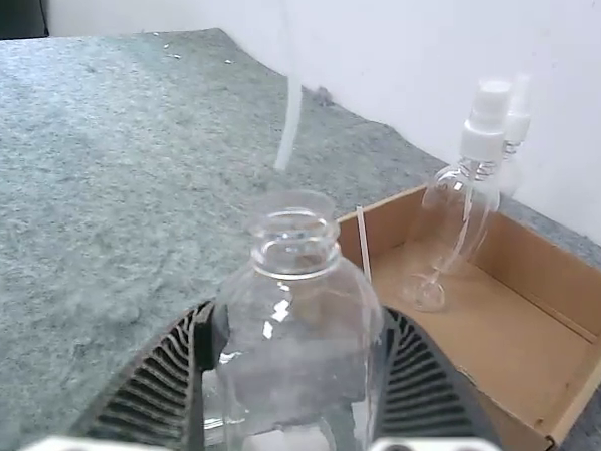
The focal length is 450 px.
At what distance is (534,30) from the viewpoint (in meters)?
0.407

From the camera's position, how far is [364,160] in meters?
0.469

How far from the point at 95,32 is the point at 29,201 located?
83.6cm

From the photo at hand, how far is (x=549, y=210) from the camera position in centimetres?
44.8

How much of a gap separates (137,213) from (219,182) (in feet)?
0.256

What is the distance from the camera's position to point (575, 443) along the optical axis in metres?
0.247

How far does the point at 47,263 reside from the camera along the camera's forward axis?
0.278 metres

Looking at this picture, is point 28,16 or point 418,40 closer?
point 418,40

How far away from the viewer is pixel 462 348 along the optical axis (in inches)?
11.20

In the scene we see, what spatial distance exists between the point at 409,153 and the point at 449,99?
70 mm

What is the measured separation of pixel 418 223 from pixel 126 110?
0.312 m

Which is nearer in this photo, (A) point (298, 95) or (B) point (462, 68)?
(B) point (462, 68)

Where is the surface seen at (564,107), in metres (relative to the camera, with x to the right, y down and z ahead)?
(0.240, -0.107, 0.410)

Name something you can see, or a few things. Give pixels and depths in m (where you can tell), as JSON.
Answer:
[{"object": "bottle", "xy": [294, 331]}, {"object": "thin tube", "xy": [291, 120], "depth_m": 0.515}]

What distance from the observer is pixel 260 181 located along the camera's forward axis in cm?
39.7

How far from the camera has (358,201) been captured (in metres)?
0.403

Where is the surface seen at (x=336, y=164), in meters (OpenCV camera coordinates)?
(0.036, -0.061, 0.450)

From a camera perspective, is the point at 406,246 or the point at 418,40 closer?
the point at 406,246
